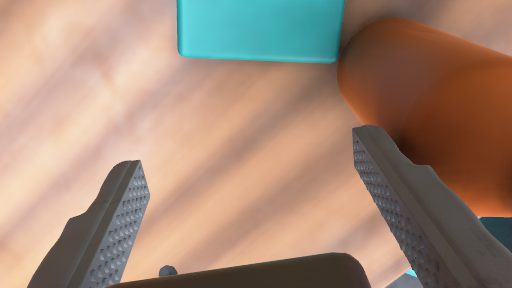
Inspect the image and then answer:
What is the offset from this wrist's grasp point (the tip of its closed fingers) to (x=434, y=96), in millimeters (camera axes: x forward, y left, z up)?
(-24, -62, 23)

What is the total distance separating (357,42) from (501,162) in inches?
4.74

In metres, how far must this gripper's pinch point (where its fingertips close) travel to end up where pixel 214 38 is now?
0.093

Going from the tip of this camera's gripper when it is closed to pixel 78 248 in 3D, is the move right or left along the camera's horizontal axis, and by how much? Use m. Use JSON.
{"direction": "left", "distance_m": 0.044}

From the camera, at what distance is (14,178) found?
10.63 inches

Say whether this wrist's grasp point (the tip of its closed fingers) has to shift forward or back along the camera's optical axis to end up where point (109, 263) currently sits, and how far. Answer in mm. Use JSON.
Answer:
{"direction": "back", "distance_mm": 50}

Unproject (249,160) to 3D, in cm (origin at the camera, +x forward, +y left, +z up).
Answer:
(27.3, 0.4, -1.0)

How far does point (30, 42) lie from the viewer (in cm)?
23.8

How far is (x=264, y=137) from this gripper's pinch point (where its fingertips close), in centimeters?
10.0

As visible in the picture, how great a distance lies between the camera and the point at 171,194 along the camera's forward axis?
280mm

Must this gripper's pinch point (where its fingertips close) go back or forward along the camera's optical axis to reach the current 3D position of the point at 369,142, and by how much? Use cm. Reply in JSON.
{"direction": "back", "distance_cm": 1.9}

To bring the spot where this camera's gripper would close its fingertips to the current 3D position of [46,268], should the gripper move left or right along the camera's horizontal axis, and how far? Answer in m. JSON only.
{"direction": "left", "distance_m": 0.050}

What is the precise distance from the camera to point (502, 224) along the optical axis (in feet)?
1.917

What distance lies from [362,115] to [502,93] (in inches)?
2.95

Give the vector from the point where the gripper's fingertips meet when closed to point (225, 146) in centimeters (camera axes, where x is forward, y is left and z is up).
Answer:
(10.0, 1.6, 0.6)

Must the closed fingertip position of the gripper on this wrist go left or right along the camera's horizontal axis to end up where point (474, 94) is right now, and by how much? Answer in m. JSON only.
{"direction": "right", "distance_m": 0.072}

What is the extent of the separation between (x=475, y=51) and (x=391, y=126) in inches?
1.54

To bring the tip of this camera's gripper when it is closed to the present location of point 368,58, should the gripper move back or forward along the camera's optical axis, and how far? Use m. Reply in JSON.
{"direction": "forward", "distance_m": 0.037}

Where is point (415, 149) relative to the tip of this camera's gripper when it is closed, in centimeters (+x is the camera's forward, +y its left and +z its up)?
(-2.0, -5.8, 0.5)

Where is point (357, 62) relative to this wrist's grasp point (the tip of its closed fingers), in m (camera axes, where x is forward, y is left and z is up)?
(0.048, -0.053, 0.048)
